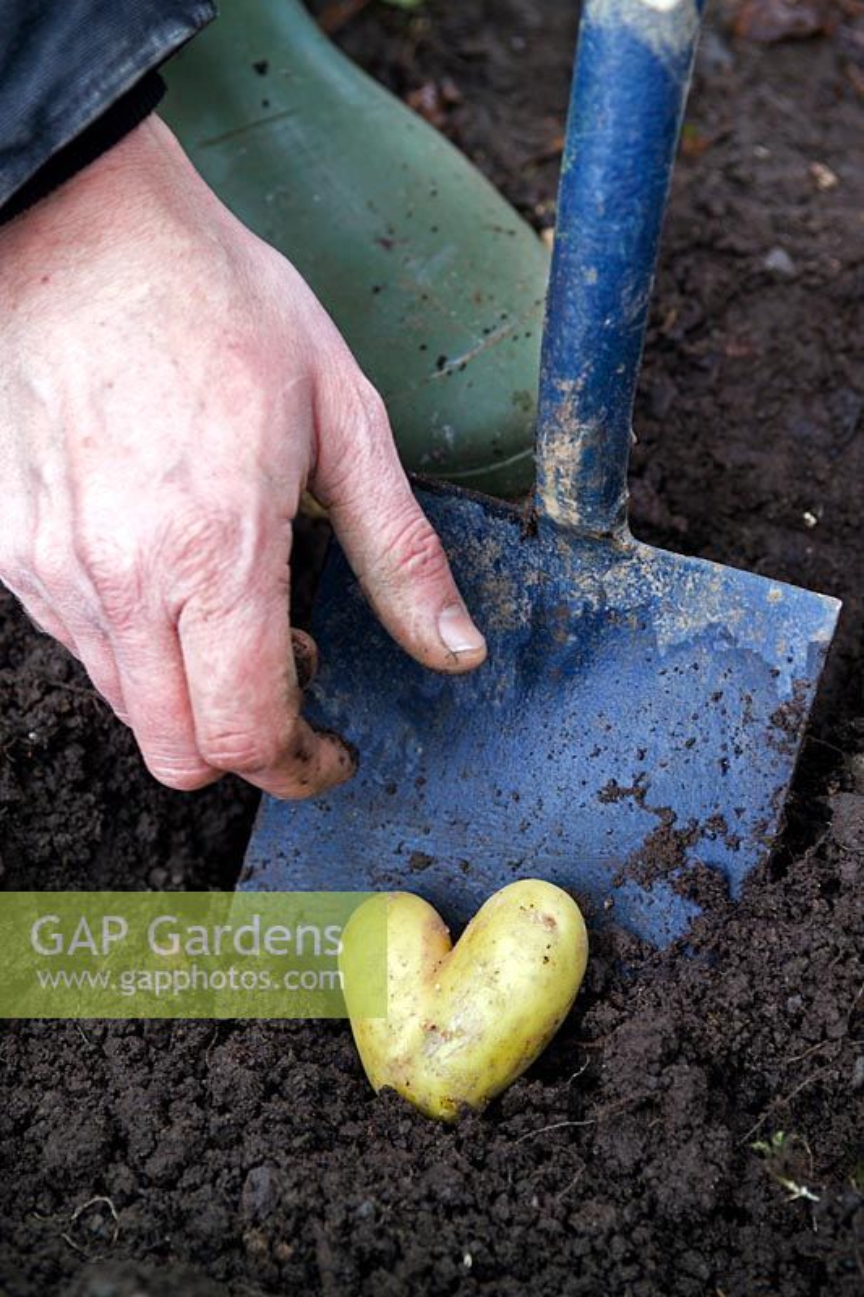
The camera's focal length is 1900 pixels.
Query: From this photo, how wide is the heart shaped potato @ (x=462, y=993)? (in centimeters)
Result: 7.0
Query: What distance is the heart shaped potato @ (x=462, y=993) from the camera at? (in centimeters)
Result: 50.8
